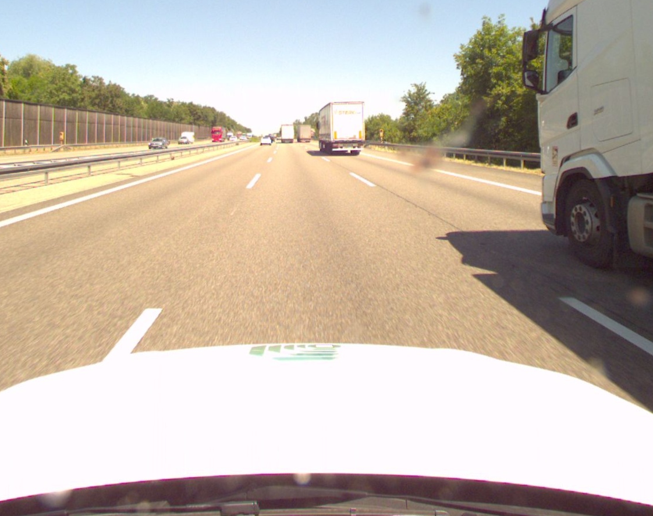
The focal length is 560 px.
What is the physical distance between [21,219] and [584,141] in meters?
9.50

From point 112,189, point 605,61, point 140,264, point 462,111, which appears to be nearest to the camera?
point 605,61

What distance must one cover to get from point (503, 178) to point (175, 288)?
15692 millimetres

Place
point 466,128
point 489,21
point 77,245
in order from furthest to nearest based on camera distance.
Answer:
point 466,128 > point 489,21 > point 77,245

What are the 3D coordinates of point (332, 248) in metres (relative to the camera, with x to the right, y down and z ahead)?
(0.06, -0.16, 7.73)

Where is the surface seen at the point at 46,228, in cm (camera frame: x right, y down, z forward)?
(-475, -48, 934)

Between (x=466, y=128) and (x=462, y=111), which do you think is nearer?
(x=466, y=128)

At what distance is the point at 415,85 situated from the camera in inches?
2399

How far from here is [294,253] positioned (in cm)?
736

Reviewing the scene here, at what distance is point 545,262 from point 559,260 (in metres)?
0.24

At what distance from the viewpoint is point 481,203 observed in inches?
498

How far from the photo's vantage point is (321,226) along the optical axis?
369 inches

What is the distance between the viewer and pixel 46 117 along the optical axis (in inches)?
2411

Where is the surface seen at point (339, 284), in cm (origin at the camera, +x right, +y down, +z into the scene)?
(11, 23, 598)

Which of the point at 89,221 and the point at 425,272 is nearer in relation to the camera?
the point at 425,272

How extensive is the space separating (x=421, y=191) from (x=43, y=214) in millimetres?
9240

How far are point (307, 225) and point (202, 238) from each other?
1.88 meters

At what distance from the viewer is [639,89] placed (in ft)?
17.6

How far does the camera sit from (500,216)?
10.6 meters

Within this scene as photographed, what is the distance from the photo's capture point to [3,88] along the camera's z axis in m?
53.3

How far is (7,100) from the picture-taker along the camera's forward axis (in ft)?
171

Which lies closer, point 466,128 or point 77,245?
point 77,245

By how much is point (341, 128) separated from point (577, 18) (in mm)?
35056
